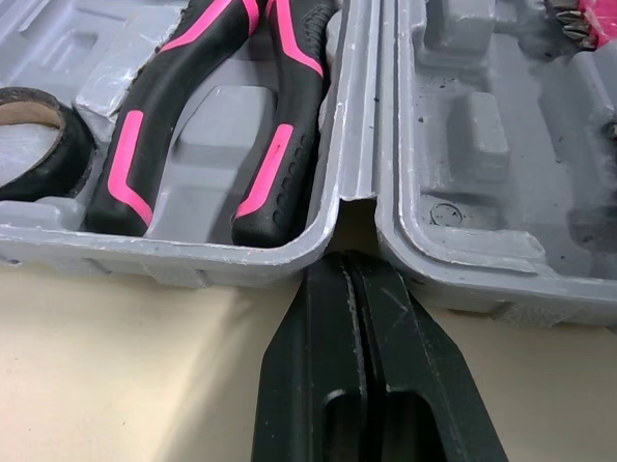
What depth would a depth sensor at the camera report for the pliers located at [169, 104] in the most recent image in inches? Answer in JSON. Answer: {"answer_in": 4.1}
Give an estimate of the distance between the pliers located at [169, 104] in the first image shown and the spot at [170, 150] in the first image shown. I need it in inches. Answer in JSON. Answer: {"answer_in": 0.5}
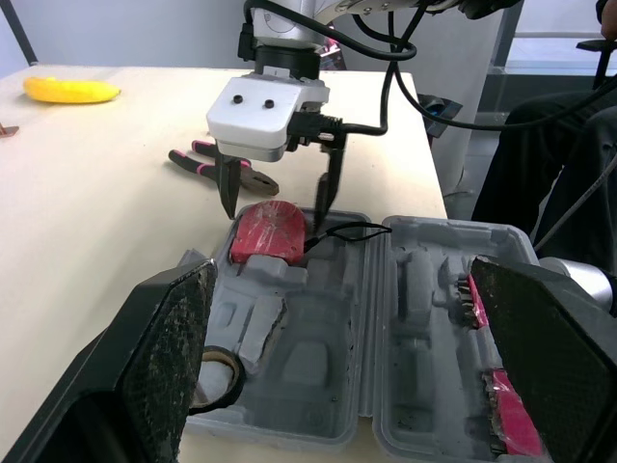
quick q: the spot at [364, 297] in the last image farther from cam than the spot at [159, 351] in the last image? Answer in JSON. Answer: {"answer": true}
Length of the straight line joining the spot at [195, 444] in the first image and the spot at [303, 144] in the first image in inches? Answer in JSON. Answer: {"answer_in": 2.7}
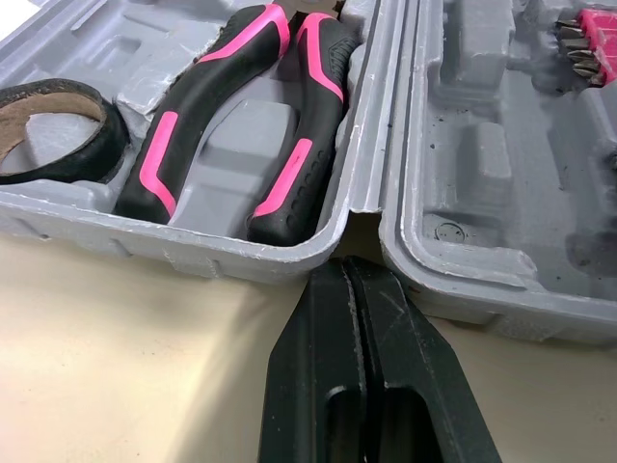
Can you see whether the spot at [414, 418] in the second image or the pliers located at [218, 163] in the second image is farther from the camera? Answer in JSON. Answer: {"answer": "pliers located at [218, 163] in the second image"}
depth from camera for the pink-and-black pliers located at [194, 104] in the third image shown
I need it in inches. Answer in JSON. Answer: {"answer_in": 4.2}
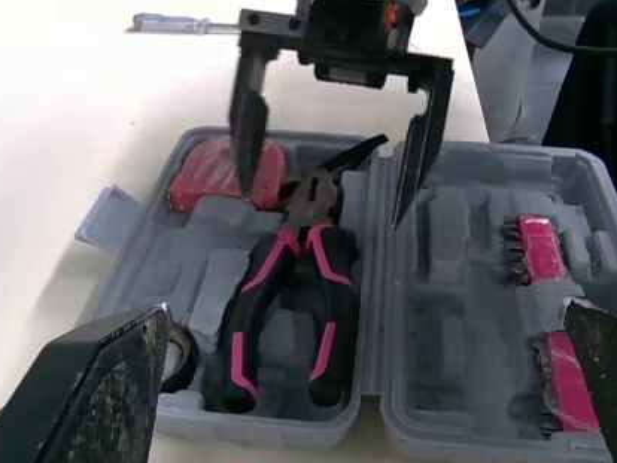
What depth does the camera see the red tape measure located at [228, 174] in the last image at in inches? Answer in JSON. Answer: {"answer_in": 12.5}
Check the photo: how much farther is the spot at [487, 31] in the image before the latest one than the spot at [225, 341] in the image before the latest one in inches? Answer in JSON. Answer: {"answer_in": 1.3}
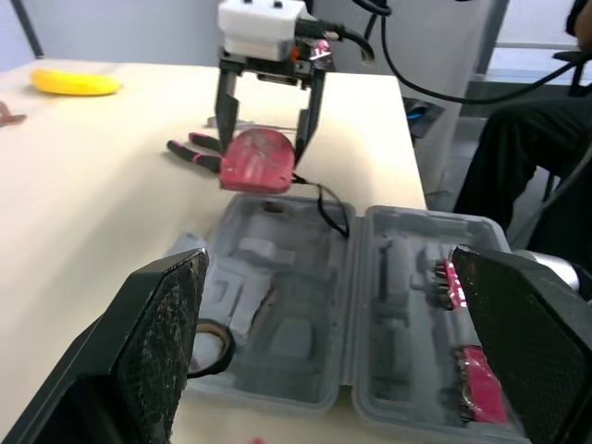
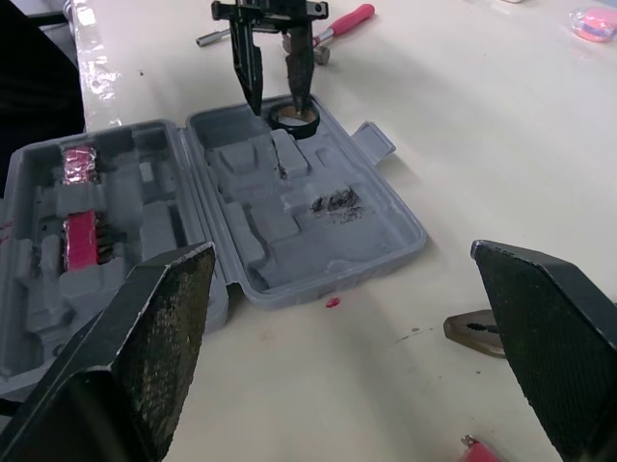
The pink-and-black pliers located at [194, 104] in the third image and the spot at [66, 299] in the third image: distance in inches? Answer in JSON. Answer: {"answer_in": 2.5}
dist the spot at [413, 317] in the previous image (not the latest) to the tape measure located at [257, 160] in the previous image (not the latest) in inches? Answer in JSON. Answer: {"answer_in": 6.6}
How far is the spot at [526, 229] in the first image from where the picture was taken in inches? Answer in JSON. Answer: {"answer_in": 3.8}
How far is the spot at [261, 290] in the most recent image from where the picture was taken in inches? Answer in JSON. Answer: {"answer_in": 8.7}
